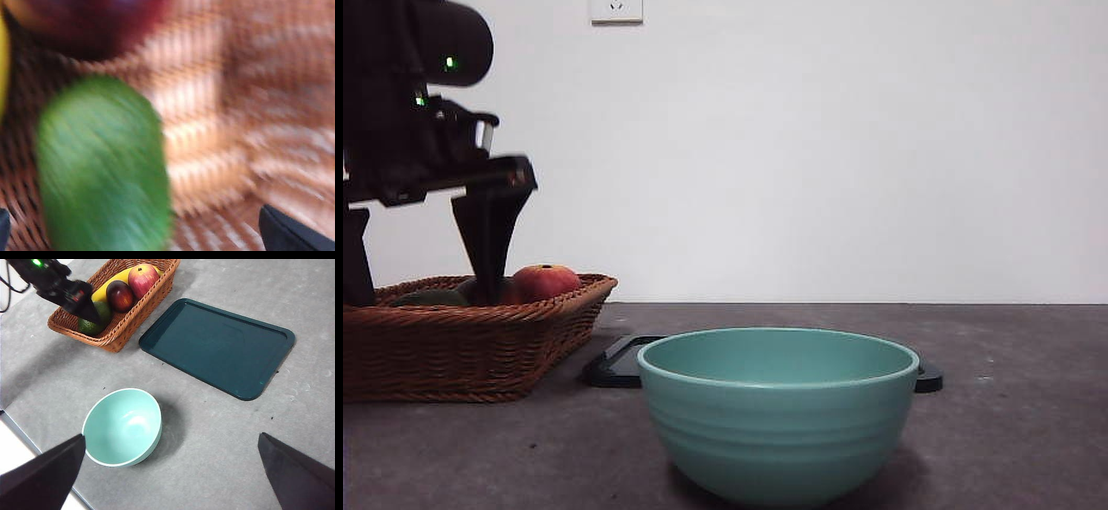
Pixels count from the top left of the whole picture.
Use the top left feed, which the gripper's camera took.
### Horizontal and vertical move so the jaws point at the wicker basket seen at (227, 105)?
Options: 0.049 metres right, then 0.022 metres down | 0.049 metres left, then 0.022 metres down | 0.049 metres left, then 0.022 metres up | 0.049 metres right, then 0.022 metres up
0.049 metres right, then 0.022 metres up

### Horizontal and vertical move so the jaws point at the avocado seen at (102, 180), in meters?
0.013 metres left, then 0.015 metres up.

